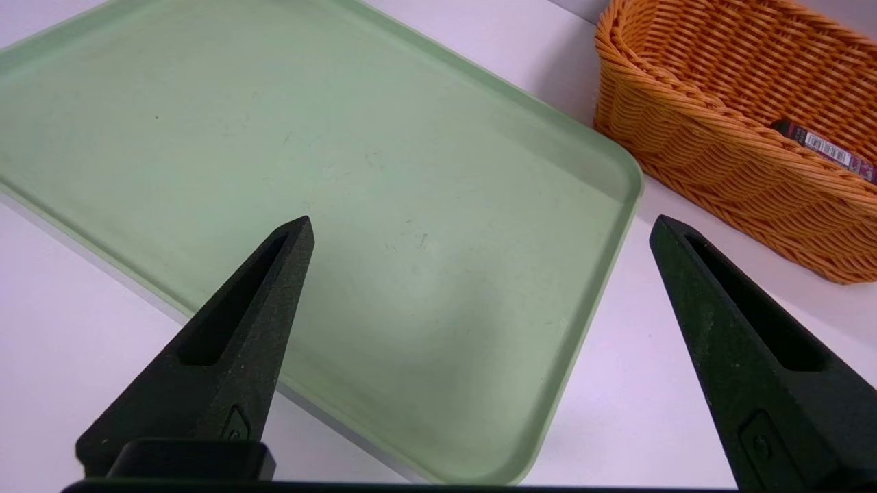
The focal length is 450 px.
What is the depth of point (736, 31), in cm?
36.6
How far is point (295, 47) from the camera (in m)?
0.332
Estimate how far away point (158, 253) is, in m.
0.234
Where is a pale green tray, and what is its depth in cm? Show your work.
Pixel: (342, 137)
Edges: (31, 36), (580, 349)
Apparent size = √((580 - 31)² + (349 - 36)²) = 632 px
Actual size ≈ 38.4 cm
Distance = focal length · actual size / apparent size = 450 · 38.4 / 632 = 27.3 cm
